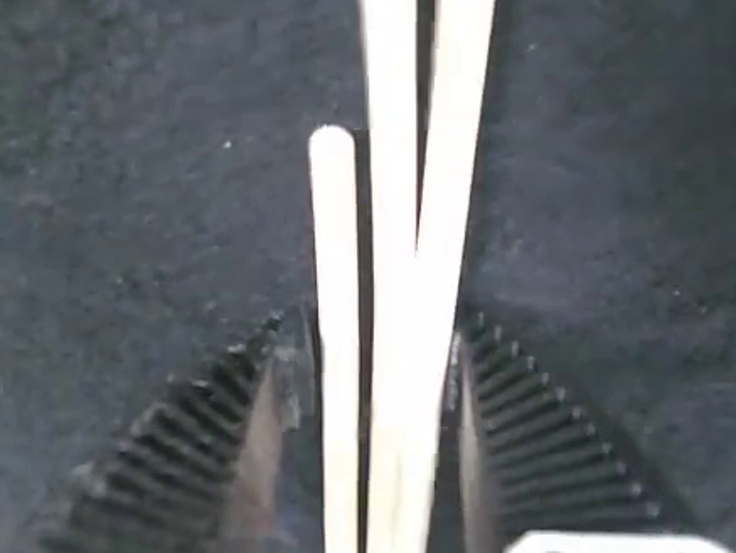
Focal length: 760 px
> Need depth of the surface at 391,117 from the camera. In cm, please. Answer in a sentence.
The range from the camera to the surface at 391,117 is 9.9cm.
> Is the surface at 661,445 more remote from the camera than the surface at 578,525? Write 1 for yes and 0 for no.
1
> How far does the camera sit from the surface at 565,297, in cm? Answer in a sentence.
The surface at 565,297 sits 11.7cm from the camera.
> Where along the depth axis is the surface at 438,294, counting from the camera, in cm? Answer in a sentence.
The camera sees the surface at 438,294 at a depth of 11.1cm.
